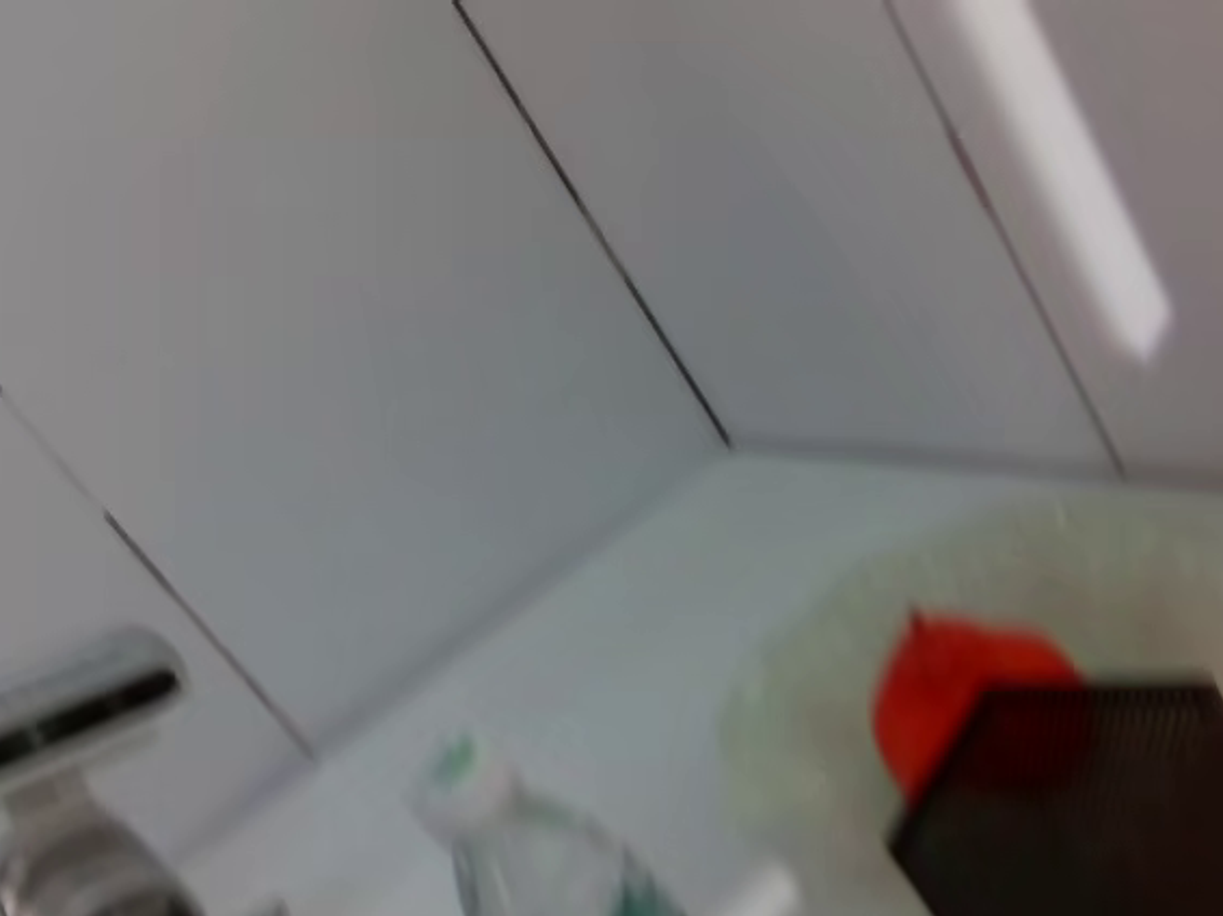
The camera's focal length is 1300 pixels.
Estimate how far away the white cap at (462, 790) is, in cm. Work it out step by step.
Real size ~ 3.2 cm
Endpoints: (425, 827), (499, 754)
Size in the image = sqrt((499 - 425)**2 + (827 - 754)**2) = 104 px
Distance = focal length * real size / size in the image = 1300 * 3.2 / 104 = 40.0 cm
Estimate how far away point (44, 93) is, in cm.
82.6
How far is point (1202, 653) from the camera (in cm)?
52.5
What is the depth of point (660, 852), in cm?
61.8
